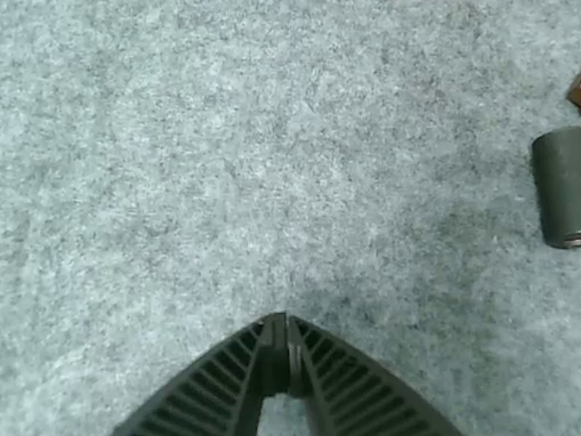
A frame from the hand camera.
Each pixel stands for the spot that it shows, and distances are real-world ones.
* **Euclidean point 387,380–point 402,232:** 7.3 centimeters.
* **point 353,39-point 113,350 closer to camera:** Point 113,350.
* **the bare tabletop near 184,137 camera distance:** 17.9 centimeters.
* **point 387,380 or point 500,400 farther away:** Point 500,400.
